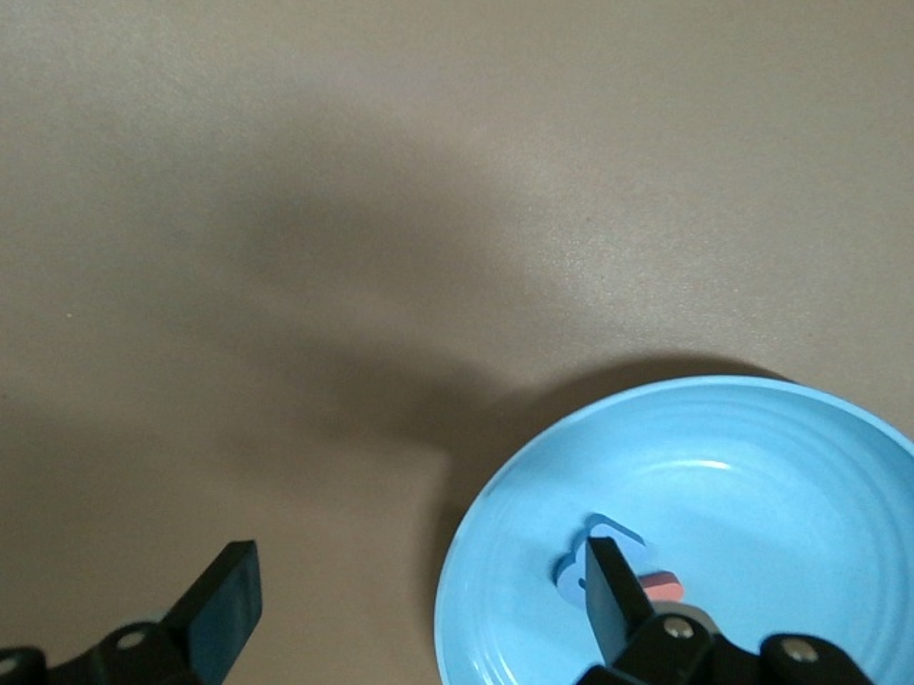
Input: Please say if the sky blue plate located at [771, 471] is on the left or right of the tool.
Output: right
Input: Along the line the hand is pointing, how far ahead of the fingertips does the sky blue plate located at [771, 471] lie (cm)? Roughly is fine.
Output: 4
